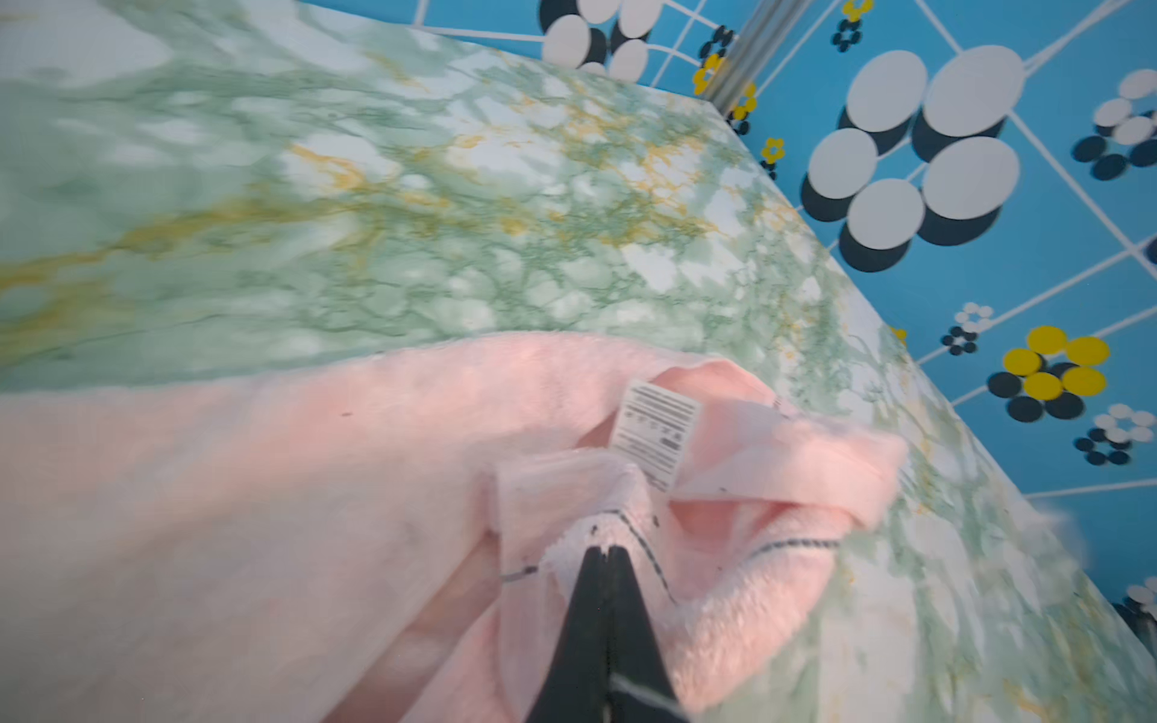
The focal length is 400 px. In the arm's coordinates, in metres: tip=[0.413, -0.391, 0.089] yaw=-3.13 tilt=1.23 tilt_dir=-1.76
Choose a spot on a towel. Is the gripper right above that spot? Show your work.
Towel: pixel (300, 500)
Going straight down, the gripper lands at: (567, 583)
Offset right in the image ≈ -0.070 m
Offset up in the image ≈ 0.022 m
Image right, in the arm's axes = (cos(yaw), sin(yaw)) = (cos(-3.13), sin(-3.13)) = (-1.000, -0.012)
Image up, in the arm's axes = (-sin(yaw), cos(yaw)) = (0.012, -1.000)
Move = offset right × image right + offset up × image up = -0.070 × (-1.000, -0.012) + 0.022 × (0.012, -1.000) = (0.070, -0.021) m
Goal = tip + move = (0.413, -0.391) + (0.070, -0.021) = (0.483, -0.412) m
Distance to move = √(0.070² + (-0.021)²) = 0.073 m
Lined up (within 0.02 m)? 0.073 ≥ 0.02, so no
